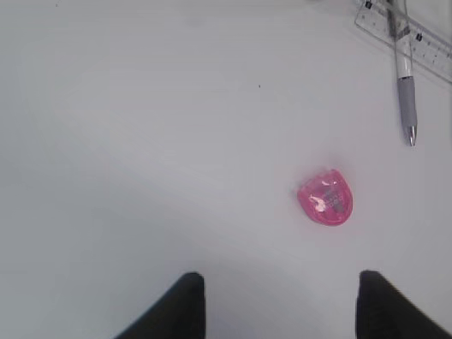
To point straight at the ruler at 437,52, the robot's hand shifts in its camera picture up.
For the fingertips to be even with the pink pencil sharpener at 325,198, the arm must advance 19.5cm.
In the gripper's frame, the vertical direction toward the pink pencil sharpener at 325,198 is down.
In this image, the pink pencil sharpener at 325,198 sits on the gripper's right.
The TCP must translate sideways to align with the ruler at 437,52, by 13.1cm right.
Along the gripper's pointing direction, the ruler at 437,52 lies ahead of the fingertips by 27.1cm.
